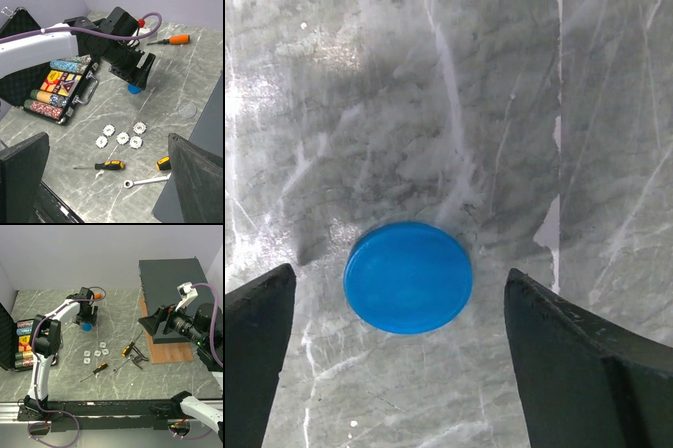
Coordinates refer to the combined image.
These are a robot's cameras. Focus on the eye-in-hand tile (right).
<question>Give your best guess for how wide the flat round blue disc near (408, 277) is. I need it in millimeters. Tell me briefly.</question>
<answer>The breadth of the flat round blue disc near (408, 277) is about 50 millimeters.</answer>
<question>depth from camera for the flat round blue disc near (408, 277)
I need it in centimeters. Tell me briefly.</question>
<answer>Measured from the camera, the flat round blue disc near (408, 277) is 15.7 centimeters away.</answer>
